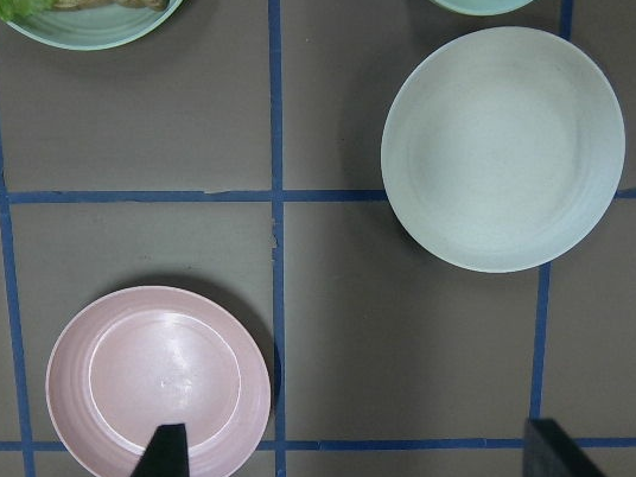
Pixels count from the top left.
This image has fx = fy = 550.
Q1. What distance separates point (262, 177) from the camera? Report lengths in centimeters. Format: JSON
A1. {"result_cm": 48.1}

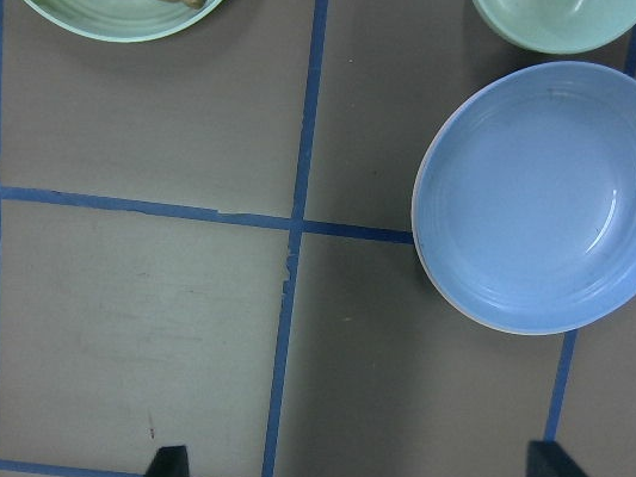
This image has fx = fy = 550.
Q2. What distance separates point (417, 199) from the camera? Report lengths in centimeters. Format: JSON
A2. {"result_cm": 41.5}

